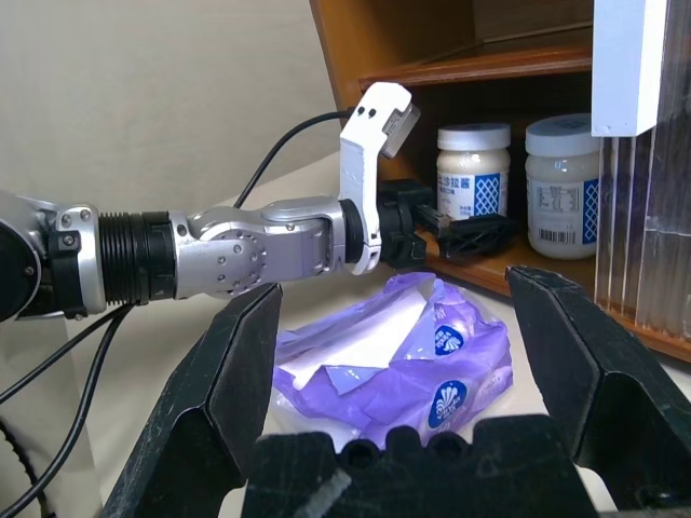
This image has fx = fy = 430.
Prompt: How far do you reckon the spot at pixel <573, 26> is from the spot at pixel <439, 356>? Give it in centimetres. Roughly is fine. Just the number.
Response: 31

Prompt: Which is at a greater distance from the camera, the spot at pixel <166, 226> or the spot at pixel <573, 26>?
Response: spot at pixel <573, 26>

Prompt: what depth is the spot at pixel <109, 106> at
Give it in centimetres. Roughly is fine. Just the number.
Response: 81

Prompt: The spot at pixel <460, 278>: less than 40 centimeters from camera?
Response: yep

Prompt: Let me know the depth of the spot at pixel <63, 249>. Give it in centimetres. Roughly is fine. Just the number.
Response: 21

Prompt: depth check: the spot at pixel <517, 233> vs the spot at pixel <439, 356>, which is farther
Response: spot at pixel <517, 233>

